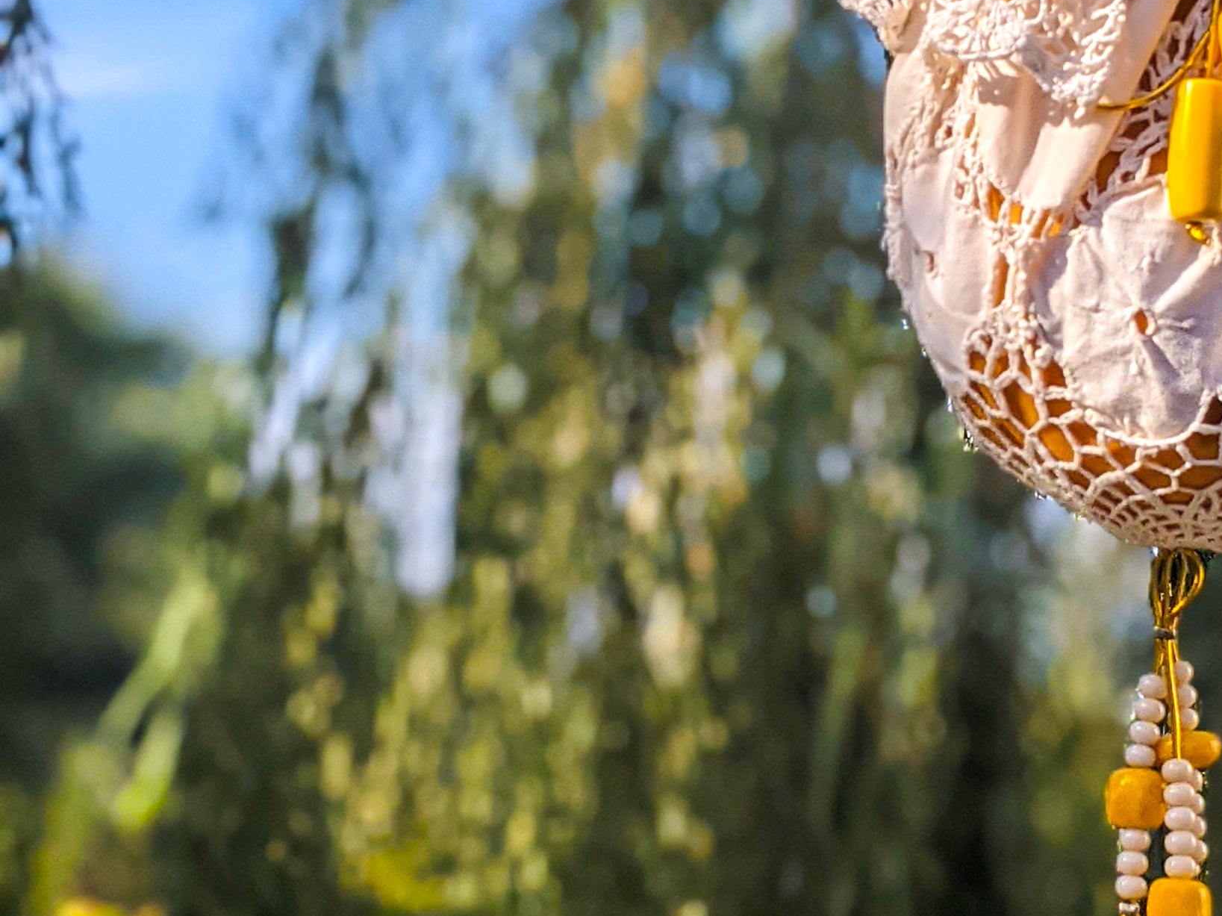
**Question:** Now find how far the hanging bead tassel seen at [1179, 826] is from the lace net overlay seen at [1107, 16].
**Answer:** approx. 129 millimeters

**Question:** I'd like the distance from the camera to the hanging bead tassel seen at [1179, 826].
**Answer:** approx. 431 millimeters

